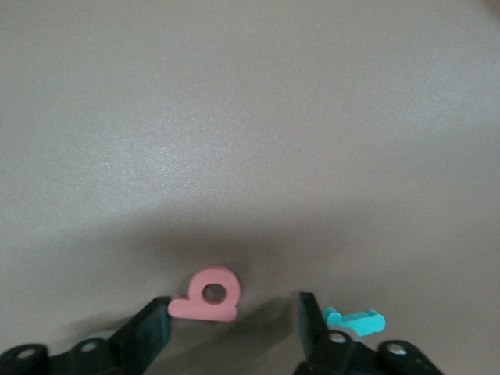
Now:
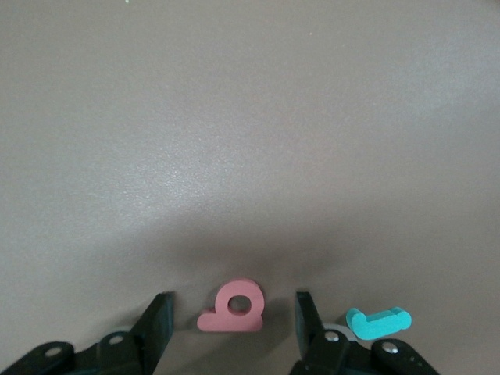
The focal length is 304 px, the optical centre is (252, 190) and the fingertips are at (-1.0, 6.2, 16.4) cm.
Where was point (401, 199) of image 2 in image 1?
[388, 203]
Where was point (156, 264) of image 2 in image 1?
[131, 256]
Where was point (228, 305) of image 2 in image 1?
[203, 292]
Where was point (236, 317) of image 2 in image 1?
[209, 305]
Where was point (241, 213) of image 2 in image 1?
[227, 199]
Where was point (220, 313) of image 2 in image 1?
[193, 300]
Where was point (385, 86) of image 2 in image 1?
[385, 88]
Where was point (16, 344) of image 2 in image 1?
out of view
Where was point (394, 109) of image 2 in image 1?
[391, 113]
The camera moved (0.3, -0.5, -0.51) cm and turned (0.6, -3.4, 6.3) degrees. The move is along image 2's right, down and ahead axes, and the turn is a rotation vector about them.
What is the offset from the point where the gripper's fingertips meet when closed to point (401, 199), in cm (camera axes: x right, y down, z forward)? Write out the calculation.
In image 1: (388, 203)
Lens distortion: small
Without the rotation = (388, 203) rotated by (-0.6, 3.4, -6.3) degrees = (411, 190)
Parallax in x = 411 - 401 = 10 px
Pixels from centre = 411 - 252 = 159 px
Depth = (focal length * move right - pixels from centre * move ahead) / parallax = (304 * 0.3 - 159 * (-0.51)) / 10 = (91.2 - (-81.09)) / 10 = 172.29 / 10 = 17.2 cm
Right of the camera = (x - centre x) * depth / focal length = (401 - 252) * 17.2 / 304 = 8.4 cm
Down from the camera = (y - centre y) * depth / focal length = (199 - 190) * 17.2 / 304 = 0.5 cm
From the fingertips = (right, down, depth) - fingertips = (8.4, 0.5, 17.2) - (-1.0, 6.2, 16.4) = (9.4, -5.7, 0.8) cm
Between the fingers? no
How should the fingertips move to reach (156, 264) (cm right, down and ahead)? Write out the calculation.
In image 1: (131, 256)
Lens distortion: small
Without the rotation = (131, 256) rotated by (-0.6, 3.4, -6.3) degrees = (159, 270)
Parallax in y = 270 - 264 = 6 px, too small to triangulate
Depth by eye: about 15.4 cm
Right of the camera = (x - centre x) * depth / focal length = (156 - 252) * 15.4 / 304 = -4.9 cm
Down from the camera = (y - centre y) * depth / focal length = (264 - 190) * 15.4 / 304 = 3.7 cm
From the fingertips = (right, down, depth) - fingertips = (-4.9, 3.7, 15.4) - (-1.0, 6.2, 16.4) = (-3.9, -2.5, -1.0) cm
Between the fingers? no
